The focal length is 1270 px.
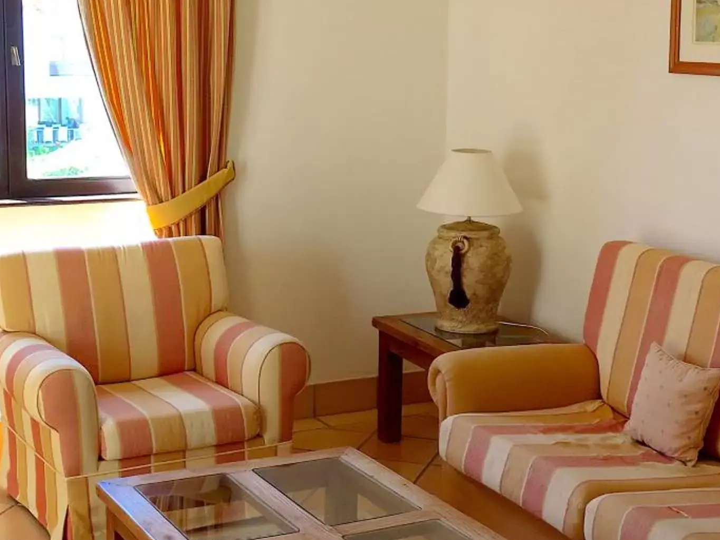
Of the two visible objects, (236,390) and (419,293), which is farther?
(419,293)

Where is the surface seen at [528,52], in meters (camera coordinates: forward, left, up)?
(4.87, -0.64, 0.83)

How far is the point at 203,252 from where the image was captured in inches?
180

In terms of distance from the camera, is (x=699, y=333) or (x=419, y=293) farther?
(x=419, y=293)

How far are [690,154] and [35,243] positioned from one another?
234 cm

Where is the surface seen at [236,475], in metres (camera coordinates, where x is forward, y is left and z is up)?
(3.44, 0.34, -0.56)

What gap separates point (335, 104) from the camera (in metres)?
5.11

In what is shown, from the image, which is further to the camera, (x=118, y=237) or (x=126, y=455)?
(x=118, y=237)

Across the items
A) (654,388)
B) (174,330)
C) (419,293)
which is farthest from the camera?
(419,293)

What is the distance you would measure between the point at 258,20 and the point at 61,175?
966 millimetres

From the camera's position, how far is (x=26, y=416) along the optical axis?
3.94 meters

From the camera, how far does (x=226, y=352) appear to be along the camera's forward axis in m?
4.26

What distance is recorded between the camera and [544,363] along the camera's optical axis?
13.4ft

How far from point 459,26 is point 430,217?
31.5 inches

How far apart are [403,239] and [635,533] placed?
2.42 metres

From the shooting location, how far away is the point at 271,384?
4.07 m

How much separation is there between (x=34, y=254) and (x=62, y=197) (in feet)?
1.48

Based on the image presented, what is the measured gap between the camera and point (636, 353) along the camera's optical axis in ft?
13.0

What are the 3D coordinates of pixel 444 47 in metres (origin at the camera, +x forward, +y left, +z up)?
(5.32, -0.35, 0.93)

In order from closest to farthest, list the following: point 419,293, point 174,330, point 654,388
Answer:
point 654,388
point 174,330
point 419,293

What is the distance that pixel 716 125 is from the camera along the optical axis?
13.3ft

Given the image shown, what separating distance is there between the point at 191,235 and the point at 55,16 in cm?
94

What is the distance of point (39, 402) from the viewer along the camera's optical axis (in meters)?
3.73
